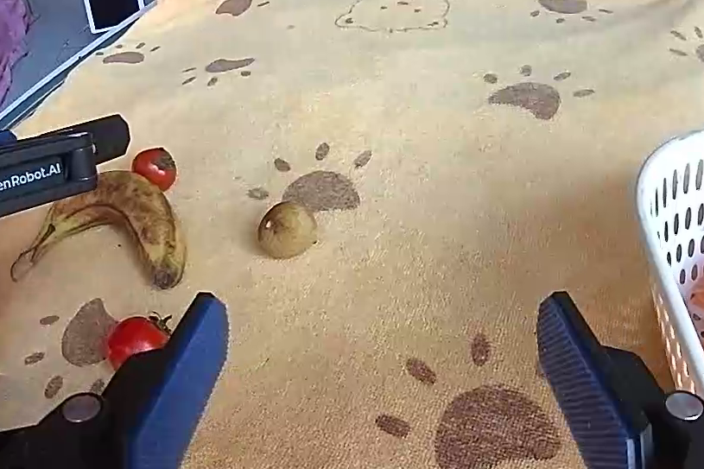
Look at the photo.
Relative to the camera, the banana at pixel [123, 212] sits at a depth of 10 inches.
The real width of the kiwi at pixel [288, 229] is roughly 1 inch.
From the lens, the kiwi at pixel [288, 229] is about 10 inches away.
